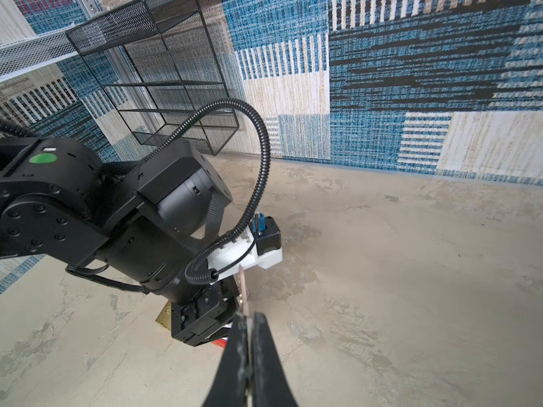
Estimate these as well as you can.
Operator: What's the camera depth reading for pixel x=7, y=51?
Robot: 45.6 centimetres.
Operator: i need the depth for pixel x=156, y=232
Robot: 19.3 centimetres.
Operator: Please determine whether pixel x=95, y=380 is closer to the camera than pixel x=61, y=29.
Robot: Yes.
